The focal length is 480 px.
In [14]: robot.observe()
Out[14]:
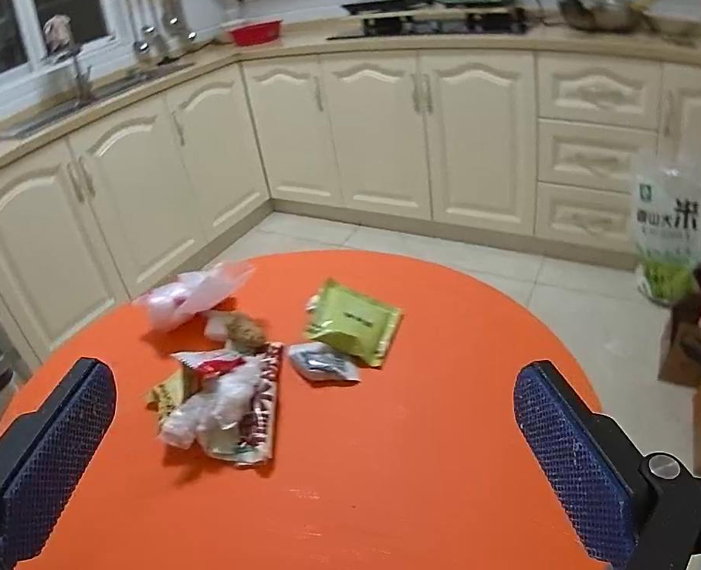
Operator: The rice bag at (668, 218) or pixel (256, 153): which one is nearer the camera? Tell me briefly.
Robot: the rice bag at (668, 218)
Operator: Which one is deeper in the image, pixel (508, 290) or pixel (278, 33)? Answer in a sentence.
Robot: That would be pixel (278, 33).
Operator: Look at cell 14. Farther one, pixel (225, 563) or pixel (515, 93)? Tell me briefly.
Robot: Pixel (515, 93), I'd say.
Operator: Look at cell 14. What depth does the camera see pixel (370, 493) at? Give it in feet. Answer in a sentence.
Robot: It's 1.0 ft away.
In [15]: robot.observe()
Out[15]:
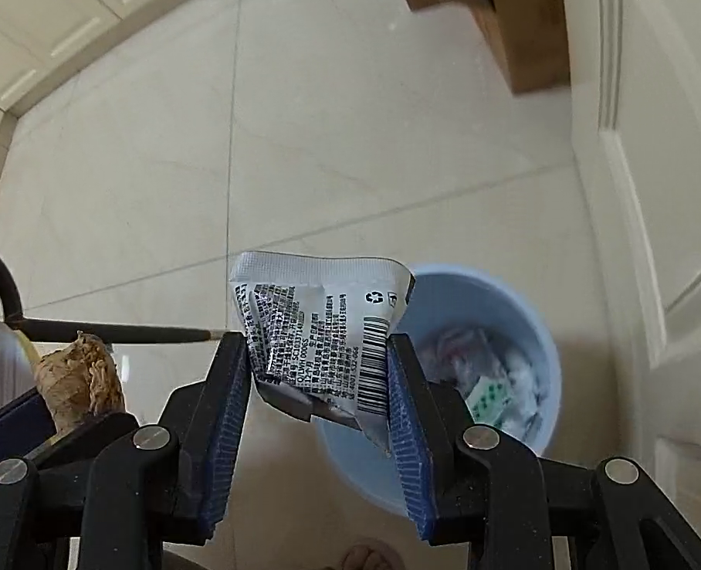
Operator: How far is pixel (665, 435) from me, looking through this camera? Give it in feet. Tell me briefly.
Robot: 1.1 ft from the camera.
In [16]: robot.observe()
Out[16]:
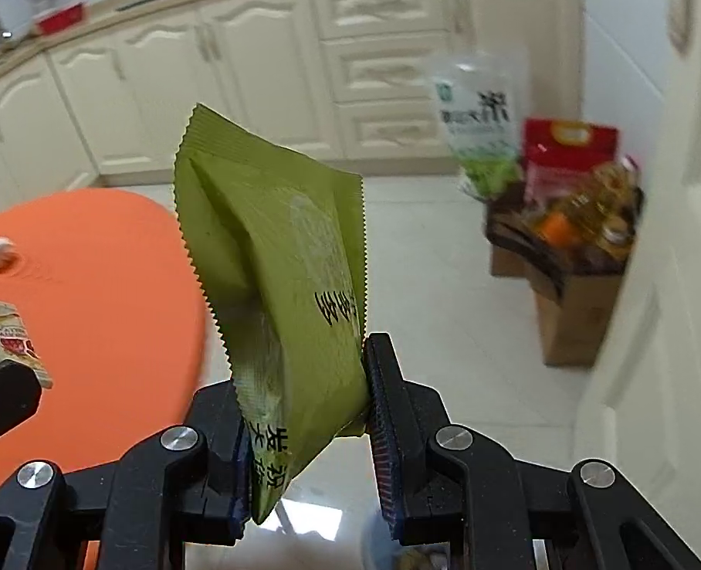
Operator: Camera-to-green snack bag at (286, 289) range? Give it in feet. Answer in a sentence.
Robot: I'd say 0.3 ft.
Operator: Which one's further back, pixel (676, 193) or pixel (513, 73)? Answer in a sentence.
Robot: Pixel (513, 73) is further away.
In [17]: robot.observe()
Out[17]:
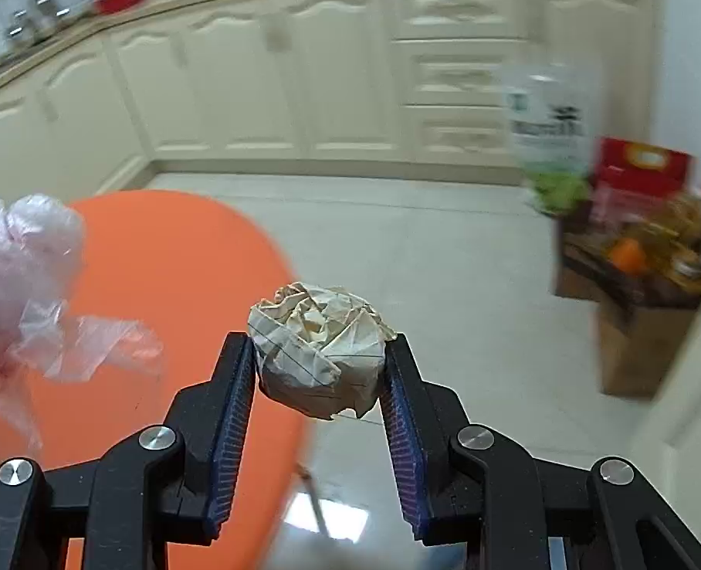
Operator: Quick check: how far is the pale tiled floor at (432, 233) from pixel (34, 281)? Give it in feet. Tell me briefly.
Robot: 4.4 ft or so.
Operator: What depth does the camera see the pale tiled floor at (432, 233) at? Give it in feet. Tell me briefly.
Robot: 4.7 ft, roughly.
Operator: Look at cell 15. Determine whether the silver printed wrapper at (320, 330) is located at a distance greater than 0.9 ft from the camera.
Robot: no
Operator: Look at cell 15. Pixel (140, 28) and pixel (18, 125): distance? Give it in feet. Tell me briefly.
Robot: Around 2.6 ft.
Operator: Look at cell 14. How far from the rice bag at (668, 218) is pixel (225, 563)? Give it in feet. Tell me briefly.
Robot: Estimated: 4.7 ft.
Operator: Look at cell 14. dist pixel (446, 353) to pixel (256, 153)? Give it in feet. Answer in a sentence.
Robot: It comes to 5.7 ft.
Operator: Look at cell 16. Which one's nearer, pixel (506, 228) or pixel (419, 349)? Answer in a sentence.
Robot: It looks like pixel (506, 228) is nearer.
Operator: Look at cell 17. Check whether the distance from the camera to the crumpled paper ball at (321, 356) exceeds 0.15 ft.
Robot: yes
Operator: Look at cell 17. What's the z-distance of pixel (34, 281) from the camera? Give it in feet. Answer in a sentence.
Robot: The camera is 0.5 ft from pixel (34, 281).
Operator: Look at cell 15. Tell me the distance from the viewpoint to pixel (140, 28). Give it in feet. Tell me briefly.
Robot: About 4.3 ft from the camera.
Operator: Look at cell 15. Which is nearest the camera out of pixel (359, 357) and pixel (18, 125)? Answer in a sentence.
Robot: Pixel (359, 357) is closest.
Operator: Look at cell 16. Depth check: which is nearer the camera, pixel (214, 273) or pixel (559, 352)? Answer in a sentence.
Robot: It's pixel (214, 273).
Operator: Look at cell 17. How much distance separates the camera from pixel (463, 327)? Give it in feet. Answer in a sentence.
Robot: That's 3.8 ft.
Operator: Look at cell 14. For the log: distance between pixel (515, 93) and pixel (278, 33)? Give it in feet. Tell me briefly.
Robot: approx 3.8 ft
